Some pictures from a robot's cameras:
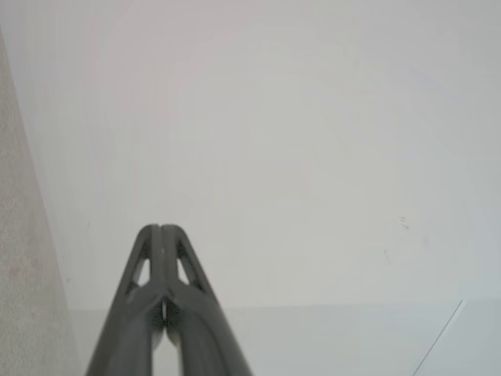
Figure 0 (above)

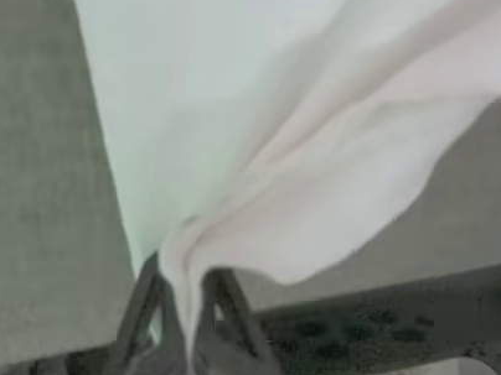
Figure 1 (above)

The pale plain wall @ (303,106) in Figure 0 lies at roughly 56cm from the camera.
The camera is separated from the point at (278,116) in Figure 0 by 57cm.
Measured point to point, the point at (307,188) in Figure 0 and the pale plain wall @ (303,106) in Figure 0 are 14cm apart.
